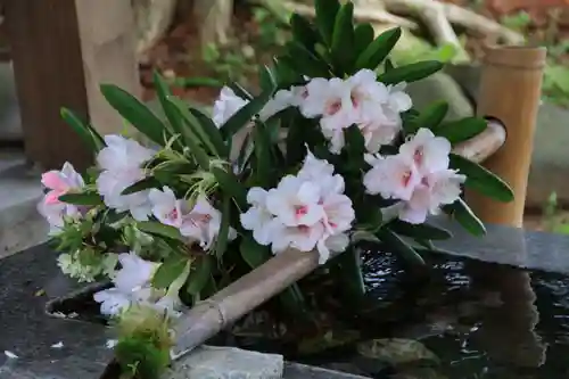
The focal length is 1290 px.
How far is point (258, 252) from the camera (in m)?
1.700
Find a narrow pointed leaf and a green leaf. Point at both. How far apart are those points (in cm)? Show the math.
Narrow pointed leaf: at (135, 113), depth ≈ 173.3 cm
Green leaf: at (168, 106), depth ≈ 168.8 cm
Offset in the image plane ≈ 4.9 cm
Depth offset = 173.3 − 168.8 = 4.5 cm
Distance = √(offset in the image plane² + depth offset²) = √(4.9² + 4.5²) = 6.7 cm
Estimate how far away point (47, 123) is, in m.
2.835
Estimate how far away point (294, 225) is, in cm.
162.1
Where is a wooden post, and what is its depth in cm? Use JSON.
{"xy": [519, 122], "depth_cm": 237.3}
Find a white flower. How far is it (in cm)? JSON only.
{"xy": [123, 175], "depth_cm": 170.7}
